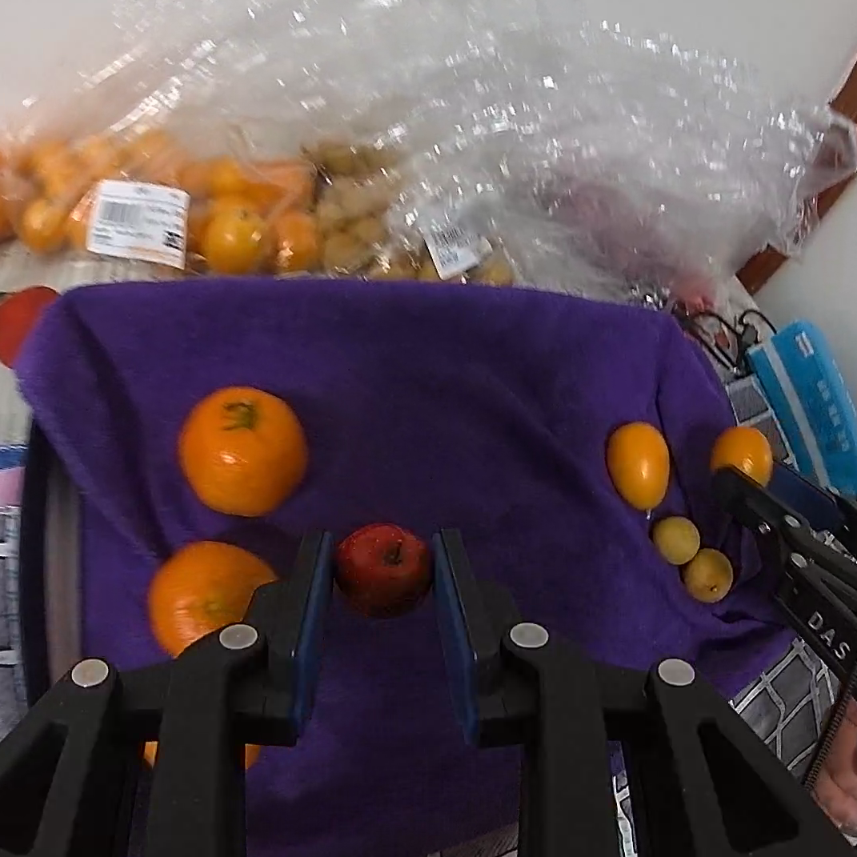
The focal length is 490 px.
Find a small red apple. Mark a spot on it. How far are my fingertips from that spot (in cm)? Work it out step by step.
Where the fingertips would meet: pixel (380, 546), depth ≈ 13.1 cm
Small red apple: pixel (382, 561), depth ≈ 10.8 cm
Forward = object depth − fingertip depth = 10.8 − 13.1 = -2.3 cm
Right of the fingertips ≈ 0.0 cm
Down from the fingertips ≈ -0.2 cm
Straight-line distance = √(forward² + right² + down²) = √((-2.3)² + 0.0² + (-0.2)²) = 2.3 cm
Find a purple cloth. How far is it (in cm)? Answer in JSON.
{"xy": [470, 409], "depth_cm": 21.7}
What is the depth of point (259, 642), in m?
0.075
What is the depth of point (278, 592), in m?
0.091
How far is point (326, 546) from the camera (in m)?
0.109
